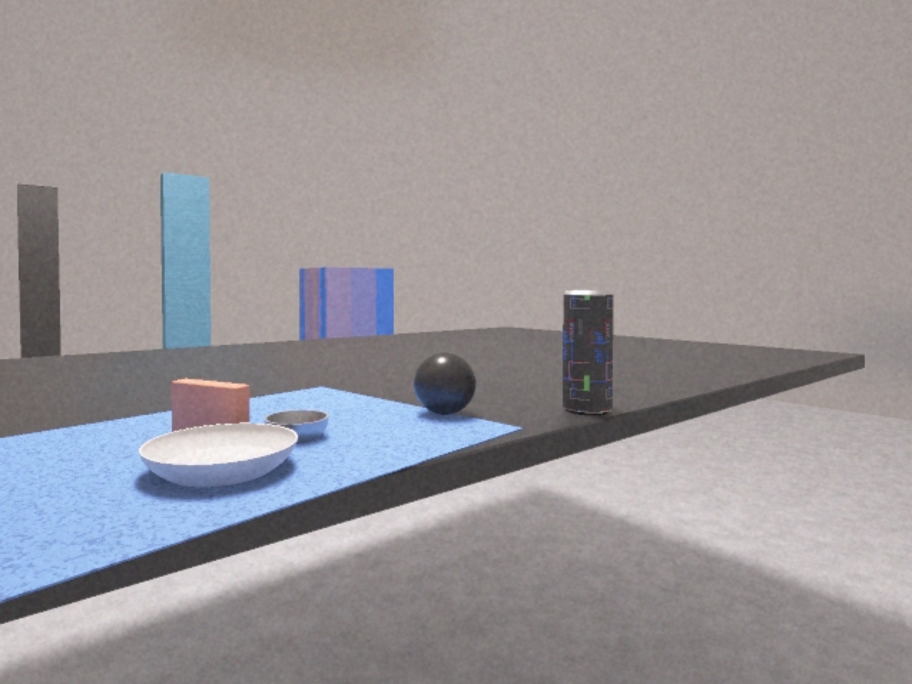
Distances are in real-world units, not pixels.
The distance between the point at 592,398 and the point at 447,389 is 0.157 metres.
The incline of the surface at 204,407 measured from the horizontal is 90 degrees.
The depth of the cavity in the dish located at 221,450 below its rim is 0.016 metres.
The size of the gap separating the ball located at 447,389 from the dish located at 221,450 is 0.163 metres.
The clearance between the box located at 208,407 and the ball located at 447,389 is 0.172 metres.
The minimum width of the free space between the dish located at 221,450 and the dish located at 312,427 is 0.012 metres.
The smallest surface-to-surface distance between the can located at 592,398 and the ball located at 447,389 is 0.100 metres.
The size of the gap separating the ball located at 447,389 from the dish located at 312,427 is 0.105 metres.
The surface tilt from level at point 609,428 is 90 degrees.
